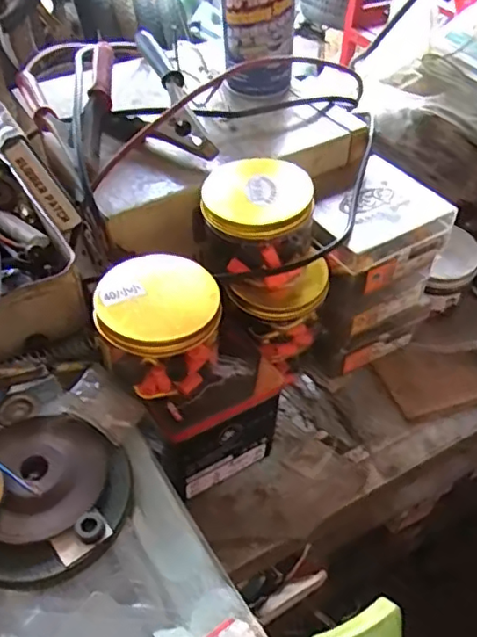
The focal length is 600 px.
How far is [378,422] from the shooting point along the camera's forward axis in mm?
534

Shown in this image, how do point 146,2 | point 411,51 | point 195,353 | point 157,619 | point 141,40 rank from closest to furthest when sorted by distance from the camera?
1. point 157,619
2. point 195,353
3. point 141,40
4. point 411,51
5. point 146,2

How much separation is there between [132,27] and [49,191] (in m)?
2.13

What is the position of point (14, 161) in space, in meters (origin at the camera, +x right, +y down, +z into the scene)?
(-0.153, -0.108, 0.406)

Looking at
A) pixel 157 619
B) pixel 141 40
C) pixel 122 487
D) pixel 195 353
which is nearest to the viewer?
pixel 157 619

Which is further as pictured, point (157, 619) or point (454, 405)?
point (454, 405)

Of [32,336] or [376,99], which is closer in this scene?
[32,336]

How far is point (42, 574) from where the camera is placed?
325 millimetres

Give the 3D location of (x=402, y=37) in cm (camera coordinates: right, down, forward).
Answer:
(19.6, -33.5, 70.8)

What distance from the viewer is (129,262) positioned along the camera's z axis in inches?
16.34

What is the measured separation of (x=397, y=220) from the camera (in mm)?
484

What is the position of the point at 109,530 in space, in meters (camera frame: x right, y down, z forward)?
(-0.073, 0.120, 0.338)

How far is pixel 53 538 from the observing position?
33.2 cm

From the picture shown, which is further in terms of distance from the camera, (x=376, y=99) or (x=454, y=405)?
(x=376, y=99)

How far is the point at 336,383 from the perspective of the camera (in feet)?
1.84

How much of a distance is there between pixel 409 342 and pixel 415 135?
22.1 centimetres

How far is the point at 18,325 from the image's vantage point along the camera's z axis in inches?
16.51

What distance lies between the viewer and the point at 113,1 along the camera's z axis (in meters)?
2.30

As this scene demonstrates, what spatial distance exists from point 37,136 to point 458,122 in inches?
16.67

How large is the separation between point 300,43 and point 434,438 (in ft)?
7.11

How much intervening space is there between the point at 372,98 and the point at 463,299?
0.810ft

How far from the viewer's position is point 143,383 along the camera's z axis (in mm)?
404

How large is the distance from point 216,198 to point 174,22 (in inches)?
89.96
